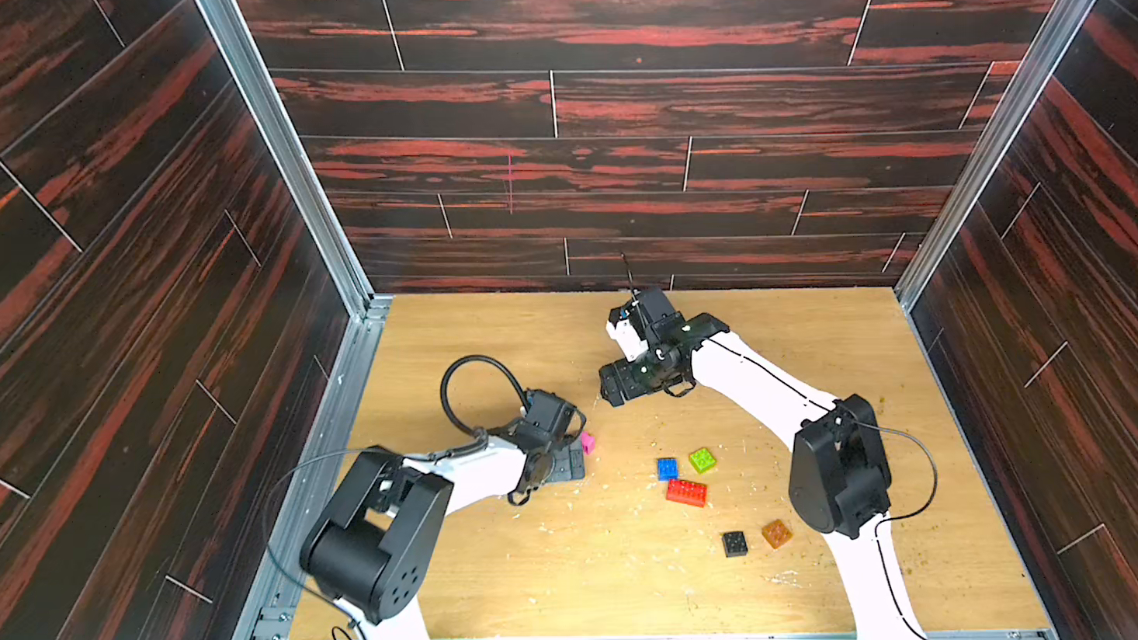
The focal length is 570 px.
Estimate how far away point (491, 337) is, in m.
1.178
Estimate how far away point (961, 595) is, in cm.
85.1
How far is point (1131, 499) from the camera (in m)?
0.725
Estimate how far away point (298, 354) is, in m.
1.033
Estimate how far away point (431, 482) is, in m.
0.502
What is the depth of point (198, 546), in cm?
78.8
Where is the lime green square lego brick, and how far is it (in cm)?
(701, 459), 96.9 cm
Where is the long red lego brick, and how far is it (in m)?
(684, 492), 0.933 m
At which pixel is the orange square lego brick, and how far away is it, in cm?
(775, 533), 89.0 cm
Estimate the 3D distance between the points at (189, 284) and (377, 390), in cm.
41.1
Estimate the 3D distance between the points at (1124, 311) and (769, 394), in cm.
50.5
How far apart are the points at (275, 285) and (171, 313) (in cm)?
24.1
